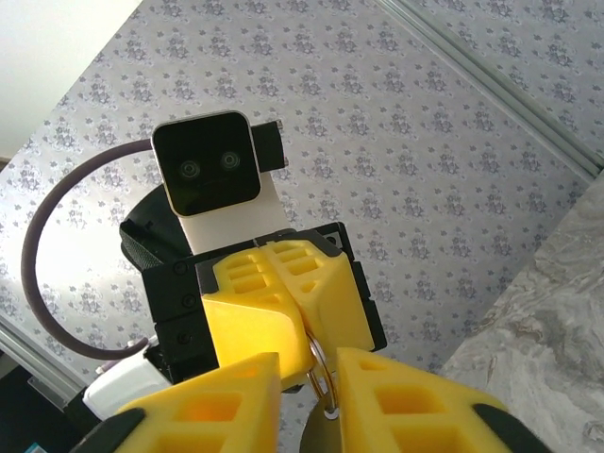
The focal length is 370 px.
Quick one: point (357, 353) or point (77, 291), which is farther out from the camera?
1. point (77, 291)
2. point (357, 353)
1. point (77, 291)
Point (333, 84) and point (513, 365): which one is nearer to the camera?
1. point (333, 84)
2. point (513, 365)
2. point (513, 365)
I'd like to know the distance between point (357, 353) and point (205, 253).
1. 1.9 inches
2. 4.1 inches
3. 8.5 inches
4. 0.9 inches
2. 4.1 inches
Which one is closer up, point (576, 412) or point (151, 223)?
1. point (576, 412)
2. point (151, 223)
2. point (151, 223)
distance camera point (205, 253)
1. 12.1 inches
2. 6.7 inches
2. 6.7 inches
